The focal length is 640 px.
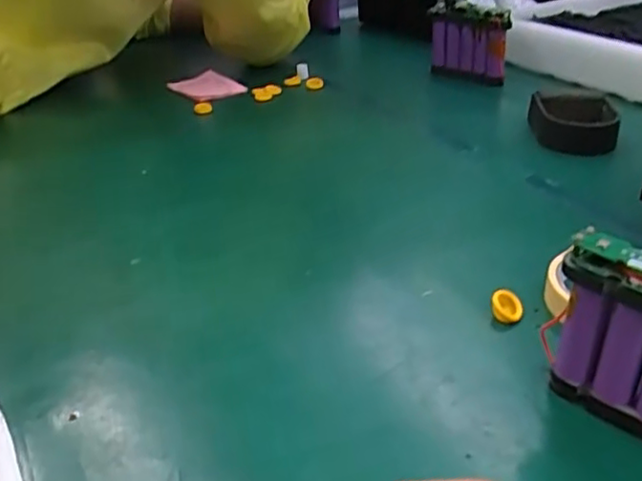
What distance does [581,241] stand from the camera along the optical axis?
1.023 feet

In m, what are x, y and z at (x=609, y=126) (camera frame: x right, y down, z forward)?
(0.282, -0.112, 0.626)

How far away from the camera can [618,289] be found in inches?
11.82

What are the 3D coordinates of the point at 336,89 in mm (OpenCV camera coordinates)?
(22, -215, 908)

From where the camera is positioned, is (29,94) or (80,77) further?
(80,77)

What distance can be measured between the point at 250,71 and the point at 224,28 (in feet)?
0.419

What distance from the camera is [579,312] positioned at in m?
0.324

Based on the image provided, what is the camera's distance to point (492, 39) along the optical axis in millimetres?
799

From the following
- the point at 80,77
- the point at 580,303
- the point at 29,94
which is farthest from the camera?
the point at 80,77

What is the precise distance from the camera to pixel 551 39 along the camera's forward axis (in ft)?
2.686

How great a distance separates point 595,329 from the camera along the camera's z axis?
1.053 feet

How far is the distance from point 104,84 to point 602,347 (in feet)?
2.574

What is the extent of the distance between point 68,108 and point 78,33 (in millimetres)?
125

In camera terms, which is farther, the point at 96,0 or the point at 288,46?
the point at 288,46

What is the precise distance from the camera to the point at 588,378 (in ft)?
1.098

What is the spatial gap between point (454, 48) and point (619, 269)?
61.1cm

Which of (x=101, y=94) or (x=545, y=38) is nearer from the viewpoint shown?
(x=545, y=38)

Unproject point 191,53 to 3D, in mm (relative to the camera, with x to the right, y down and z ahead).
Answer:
(-191, -275, 944)

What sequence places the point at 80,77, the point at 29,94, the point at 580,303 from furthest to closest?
1. the point at 80,77
2. the point at 29,94
3. the point at 580,303

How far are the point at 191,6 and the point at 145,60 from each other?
21.9cm

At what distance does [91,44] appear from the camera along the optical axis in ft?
2.721

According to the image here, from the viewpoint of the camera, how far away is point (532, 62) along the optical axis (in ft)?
2.759

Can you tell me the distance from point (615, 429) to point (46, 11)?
2.528ft
